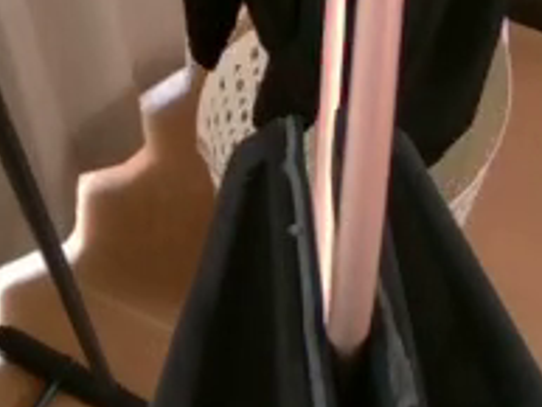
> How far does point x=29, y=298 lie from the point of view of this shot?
roughly 1.42m
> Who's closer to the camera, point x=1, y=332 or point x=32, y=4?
point x=32, y=4
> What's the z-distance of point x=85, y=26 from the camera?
roughly 1.24m
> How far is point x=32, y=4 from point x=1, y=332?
roughly 0.51m
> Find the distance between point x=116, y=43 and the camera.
roughly 1.35m
